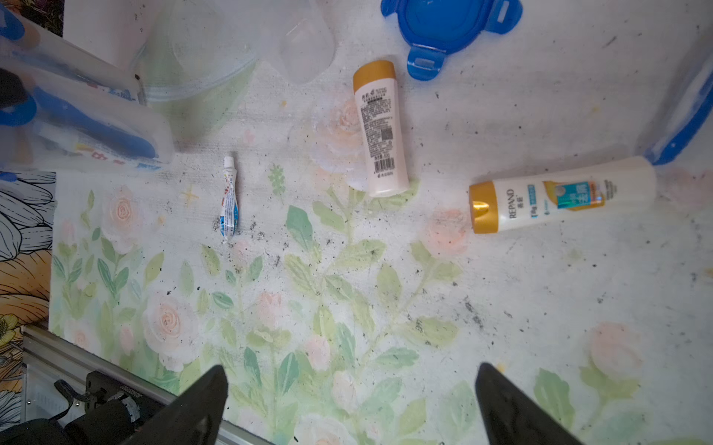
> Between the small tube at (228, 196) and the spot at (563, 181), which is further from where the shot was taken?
The small tube at (228, 196)
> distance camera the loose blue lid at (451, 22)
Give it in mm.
234 mm
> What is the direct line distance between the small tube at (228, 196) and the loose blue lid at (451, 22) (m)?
0.291 m
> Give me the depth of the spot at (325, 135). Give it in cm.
28.4 cm
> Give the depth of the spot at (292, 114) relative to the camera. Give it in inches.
11.6 in
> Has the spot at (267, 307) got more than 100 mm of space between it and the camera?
Yep
